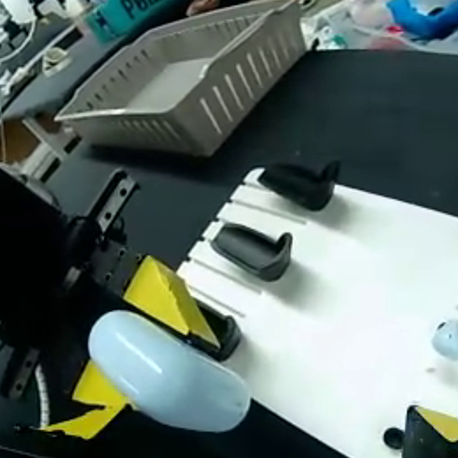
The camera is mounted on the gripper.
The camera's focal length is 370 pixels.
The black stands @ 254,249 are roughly 2.9 cm across.
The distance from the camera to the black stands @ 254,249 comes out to 23.2 cm.
